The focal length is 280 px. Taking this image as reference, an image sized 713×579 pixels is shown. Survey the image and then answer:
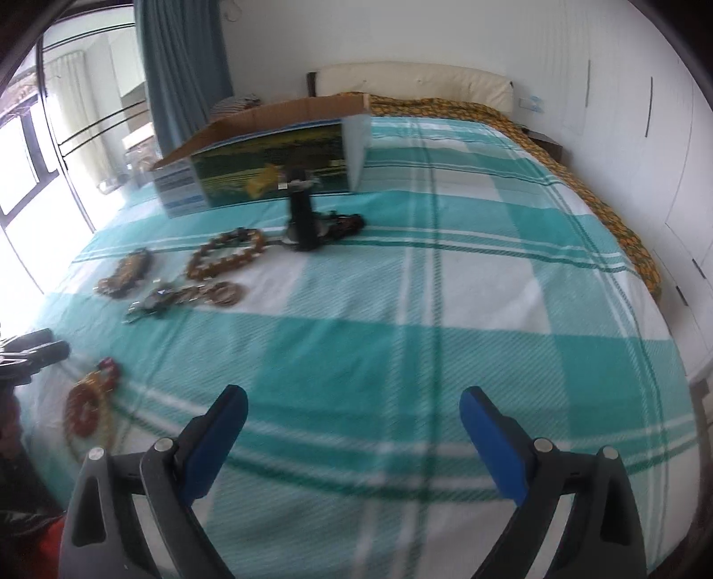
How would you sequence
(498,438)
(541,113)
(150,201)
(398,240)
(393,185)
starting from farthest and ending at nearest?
(541,113) > (150,201) > (393,185) > (398,240) > (498,438)

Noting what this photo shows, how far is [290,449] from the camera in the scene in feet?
0.375

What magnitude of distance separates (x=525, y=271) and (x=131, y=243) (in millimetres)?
458

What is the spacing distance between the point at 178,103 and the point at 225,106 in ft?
2.342

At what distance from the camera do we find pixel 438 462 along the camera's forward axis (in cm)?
10.3

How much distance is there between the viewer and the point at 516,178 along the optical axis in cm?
28.4

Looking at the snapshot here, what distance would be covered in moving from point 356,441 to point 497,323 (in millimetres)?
105

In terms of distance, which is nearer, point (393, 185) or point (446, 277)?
point (446, 277)

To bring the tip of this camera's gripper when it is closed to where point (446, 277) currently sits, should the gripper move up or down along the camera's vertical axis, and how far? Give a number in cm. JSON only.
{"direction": "up", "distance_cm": 5.8}

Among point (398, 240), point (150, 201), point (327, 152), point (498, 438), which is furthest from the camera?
point (150, 201)

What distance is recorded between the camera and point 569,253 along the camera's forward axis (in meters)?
0.183

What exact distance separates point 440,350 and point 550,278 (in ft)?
0.378

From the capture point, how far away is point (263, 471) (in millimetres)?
107

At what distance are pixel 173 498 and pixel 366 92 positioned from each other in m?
2.389

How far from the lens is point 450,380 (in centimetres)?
12.9

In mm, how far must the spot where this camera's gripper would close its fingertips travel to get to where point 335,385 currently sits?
11

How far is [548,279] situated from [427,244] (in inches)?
3.96

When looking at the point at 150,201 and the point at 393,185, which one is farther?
the point at 150,201

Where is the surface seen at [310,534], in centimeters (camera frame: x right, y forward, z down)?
(-1.7, 8.6, 9.6)

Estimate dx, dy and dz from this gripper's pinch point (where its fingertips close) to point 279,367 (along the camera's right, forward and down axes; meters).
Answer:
(-0.041, 0.016, -0.004)

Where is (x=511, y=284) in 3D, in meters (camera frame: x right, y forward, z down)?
(0.112, 0.168, -0.017)

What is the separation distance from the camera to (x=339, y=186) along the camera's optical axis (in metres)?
0.267

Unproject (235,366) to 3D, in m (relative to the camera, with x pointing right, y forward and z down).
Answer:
(-0.068, 0.148, 0.034)

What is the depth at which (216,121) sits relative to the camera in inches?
14.10

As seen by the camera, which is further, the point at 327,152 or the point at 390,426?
the point at 327,152

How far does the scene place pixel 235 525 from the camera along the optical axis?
0.088 meters

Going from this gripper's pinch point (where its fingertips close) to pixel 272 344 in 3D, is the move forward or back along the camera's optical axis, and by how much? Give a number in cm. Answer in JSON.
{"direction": "forward", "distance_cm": 2.7}
